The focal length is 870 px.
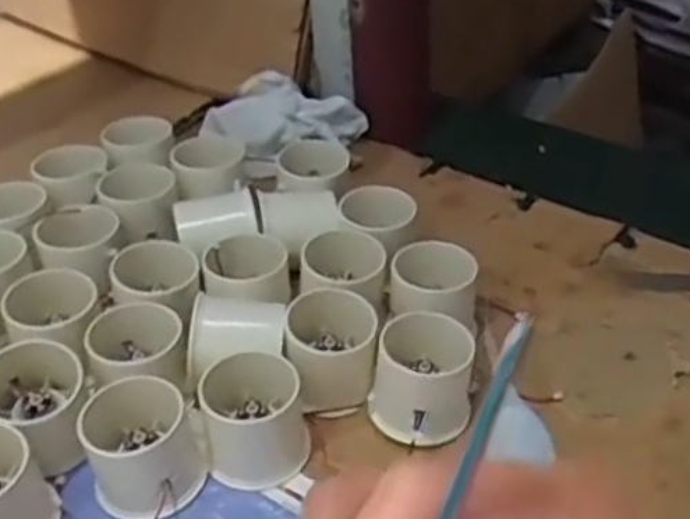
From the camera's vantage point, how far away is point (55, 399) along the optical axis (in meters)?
0.463

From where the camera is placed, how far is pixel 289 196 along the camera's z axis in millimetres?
569

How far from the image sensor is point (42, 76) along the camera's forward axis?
2.718ft

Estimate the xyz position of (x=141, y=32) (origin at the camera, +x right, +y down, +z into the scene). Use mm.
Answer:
(-184, -205, 803)

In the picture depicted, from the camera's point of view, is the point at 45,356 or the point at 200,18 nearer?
the point at 45,356

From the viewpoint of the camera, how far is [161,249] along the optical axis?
21.00 inches

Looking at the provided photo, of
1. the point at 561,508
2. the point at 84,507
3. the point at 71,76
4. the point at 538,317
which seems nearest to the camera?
the point at 561,508

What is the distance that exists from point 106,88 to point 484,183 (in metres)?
0.364

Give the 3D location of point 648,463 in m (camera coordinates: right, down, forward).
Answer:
(0.161, 0.108, 0.451)

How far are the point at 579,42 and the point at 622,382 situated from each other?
0.688m

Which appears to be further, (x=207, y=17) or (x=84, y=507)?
(x=207, y=17)

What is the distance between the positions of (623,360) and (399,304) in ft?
0.455

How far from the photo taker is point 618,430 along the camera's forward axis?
0.467 m

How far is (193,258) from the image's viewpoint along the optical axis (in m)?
0.530

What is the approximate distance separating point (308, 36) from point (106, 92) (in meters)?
0.200

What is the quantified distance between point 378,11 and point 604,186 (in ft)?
0.738

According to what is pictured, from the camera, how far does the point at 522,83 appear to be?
103.7cm

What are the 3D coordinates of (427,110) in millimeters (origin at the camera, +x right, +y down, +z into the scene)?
(70, -126, 739)

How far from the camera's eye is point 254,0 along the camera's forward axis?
2.403 feet

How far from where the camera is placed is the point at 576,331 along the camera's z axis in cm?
53.5

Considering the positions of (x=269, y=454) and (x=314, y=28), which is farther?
(x=314, y=28)

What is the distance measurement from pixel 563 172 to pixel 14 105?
48.5 cm

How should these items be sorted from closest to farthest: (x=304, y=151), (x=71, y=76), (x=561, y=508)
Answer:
(x=561, y=508) → (x=304, y=151) → (x=71, y=76)
